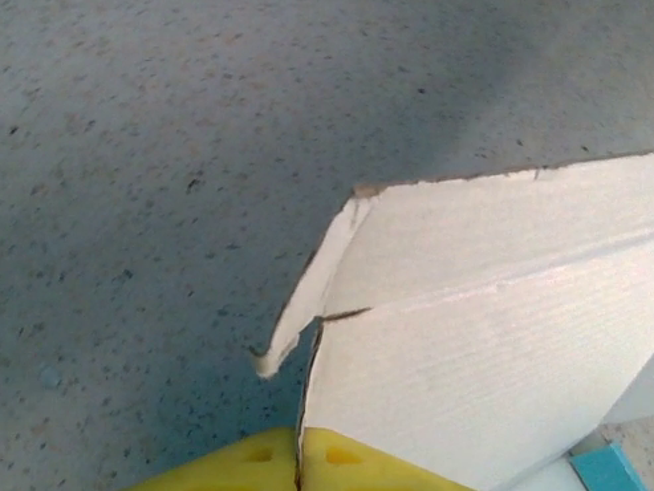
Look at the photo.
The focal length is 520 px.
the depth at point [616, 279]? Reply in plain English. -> Looking through the camera, point [616, 279] is about 14.3 cm away.
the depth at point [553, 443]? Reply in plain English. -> Looking through the camera, point [553, 443] is about 22.7 cm away.
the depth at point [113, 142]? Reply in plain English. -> Looking through the camera, point [113, 142] is about 22.8 cm away.
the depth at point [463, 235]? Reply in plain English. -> Looking through the camera, point [463, 235] is about 9.1 cm away.
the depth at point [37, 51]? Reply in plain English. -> Looking through the camera, point [37, 51] is about 22.8 cm away.
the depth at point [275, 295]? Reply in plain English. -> Looking through the camera, point [275, 295] is about 23.6 cm away.
